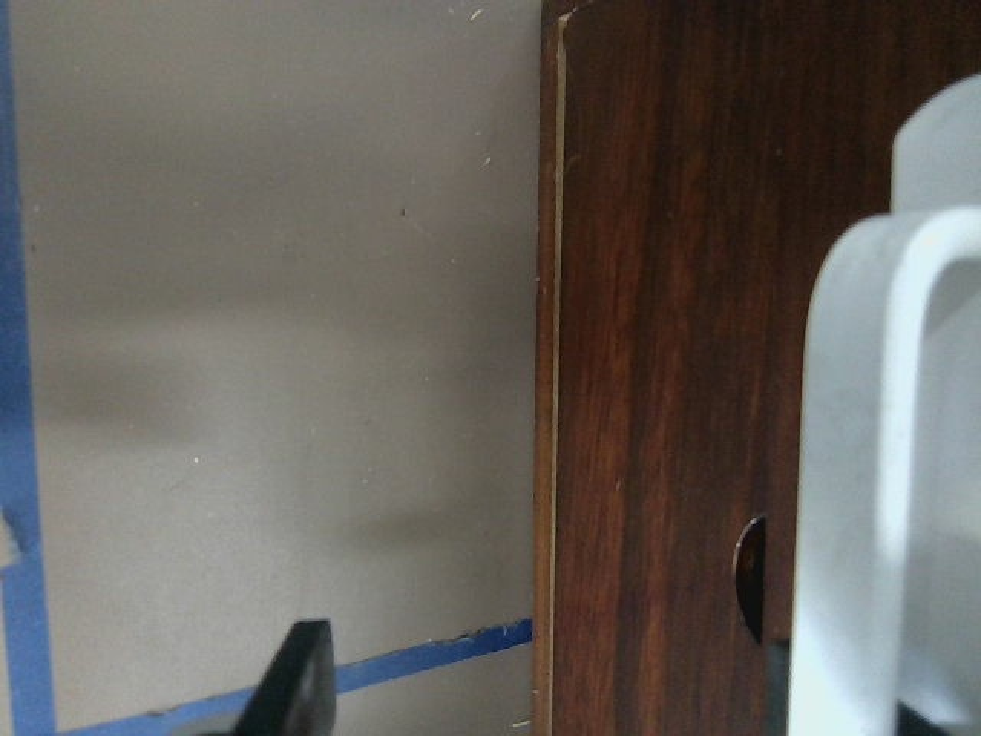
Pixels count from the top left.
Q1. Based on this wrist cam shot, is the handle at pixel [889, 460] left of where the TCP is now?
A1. No.

